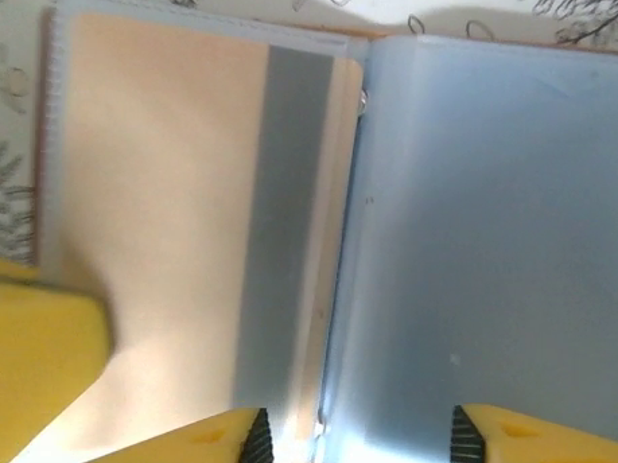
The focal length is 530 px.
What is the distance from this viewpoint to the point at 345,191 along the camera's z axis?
11.3 centimetres

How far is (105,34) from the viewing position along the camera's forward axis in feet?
0.321

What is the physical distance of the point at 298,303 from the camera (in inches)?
4.60

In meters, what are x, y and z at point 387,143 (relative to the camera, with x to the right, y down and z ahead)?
(0.016, -0.018, 0.105)

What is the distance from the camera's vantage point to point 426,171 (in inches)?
3.99

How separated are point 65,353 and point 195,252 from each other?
0.096 feet

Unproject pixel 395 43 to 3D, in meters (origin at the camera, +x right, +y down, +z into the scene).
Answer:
(0.017, -0.037, 0.103)

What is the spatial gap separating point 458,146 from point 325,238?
3.5cm

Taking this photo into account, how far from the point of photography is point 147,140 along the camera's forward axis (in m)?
0.102

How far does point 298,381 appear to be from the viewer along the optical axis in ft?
0.394

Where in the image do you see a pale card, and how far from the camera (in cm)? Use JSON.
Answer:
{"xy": [164, 217], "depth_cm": 10.6}

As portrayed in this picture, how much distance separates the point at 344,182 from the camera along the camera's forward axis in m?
0.112

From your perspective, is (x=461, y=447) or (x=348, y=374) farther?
(x=348, y=374)

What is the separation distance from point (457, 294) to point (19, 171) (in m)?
0.121

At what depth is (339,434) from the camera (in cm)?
11.9

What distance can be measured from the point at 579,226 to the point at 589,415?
36 mm

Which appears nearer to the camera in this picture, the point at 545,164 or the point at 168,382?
the point at 545,164
